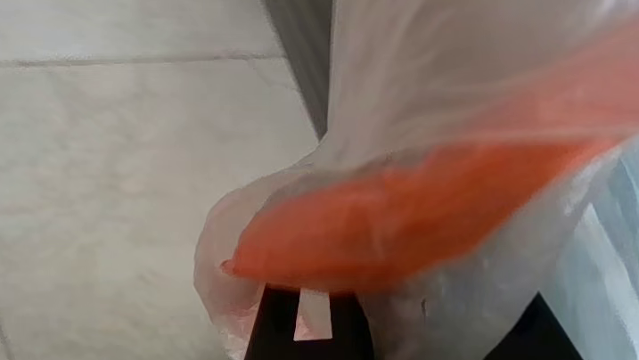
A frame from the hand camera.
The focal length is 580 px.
I want the one farther from the camera, the surface at [157, 312] or the surface at [63, 205]. That would be the surface at [157, 312].
Judging from the image, how far is the surface at [74, 293] from the surface at [224, 95] in centimeters? No need to be exact. Around 19 centimetres.
From where this photo was taken, how far away is the surface at [232, 124] in centimeters? No need to be exact. Its depth is about 38 centimetres.
If I drew a straight line from the surface at [102, 227] to the surface at [157, 312], how long would it be in centimeters? No need to be exact. Estimated: 9 centimetres.
